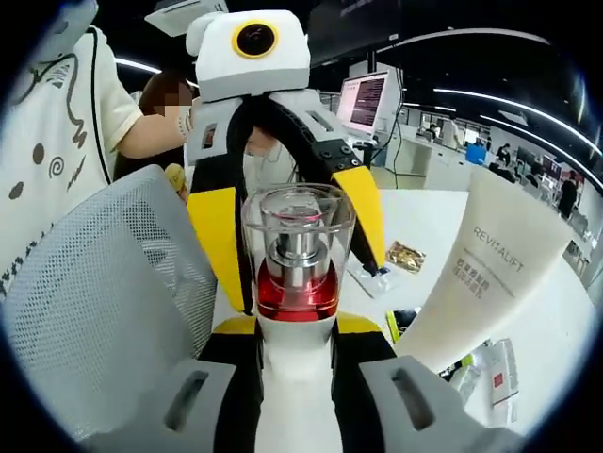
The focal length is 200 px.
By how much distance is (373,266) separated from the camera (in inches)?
3.15

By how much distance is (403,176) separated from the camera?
10.351 ft

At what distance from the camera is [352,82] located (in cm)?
61.1

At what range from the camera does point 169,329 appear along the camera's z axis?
167 mm

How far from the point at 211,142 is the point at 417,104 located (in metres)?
5.79

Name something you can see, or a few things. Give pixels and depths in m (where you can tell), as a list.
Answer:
- white tube (490, 274)
- red bottle (297, 260): 0.066 m

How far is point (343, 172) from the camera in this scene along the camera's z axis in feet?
0.29

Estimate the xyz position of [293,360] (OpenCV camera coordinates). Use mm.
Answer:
(-2, 72, 90)

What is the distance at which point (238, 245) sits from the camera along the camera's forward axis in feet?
0.22

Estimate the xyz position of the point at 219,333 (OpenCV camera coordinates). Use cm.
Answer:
(-3.8, 5.1, 8.0)

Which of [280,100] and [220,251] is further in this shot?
[280,100]

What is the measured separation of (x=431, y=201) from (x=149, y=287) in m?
0.68

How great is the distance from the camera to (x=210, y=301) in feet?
0.77

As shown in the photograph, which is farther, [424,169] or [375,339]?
[424,169]

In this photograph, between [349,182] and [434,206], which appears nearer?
[349,182]

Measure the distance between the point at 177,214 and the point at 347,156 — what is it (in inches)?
9.33

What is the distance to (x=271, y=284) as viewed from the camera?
0.07 m

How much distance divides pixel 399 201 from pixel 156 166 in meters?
0.54
